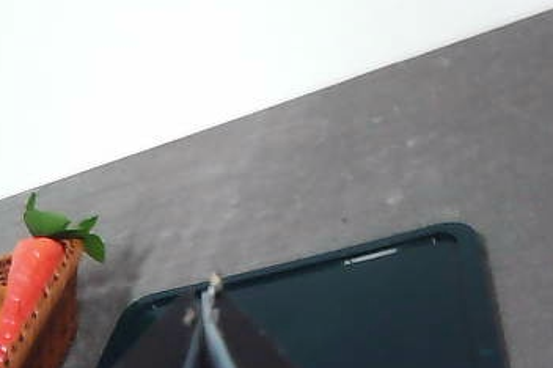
Work out how far left or right the dark tray near (x=379, y=323) is from the claw.
=> Relative to the jaws, the side-to-side position of the dark tray near (x=379, y=323) is 4.1 inches right.
What's the along-axis gap between the gripper tips and the dark tray near (x=379, y=323)?
=> The fingertips would draw even with the dark tray near (x=379, y=323) after a forward move of 10.1 inches.
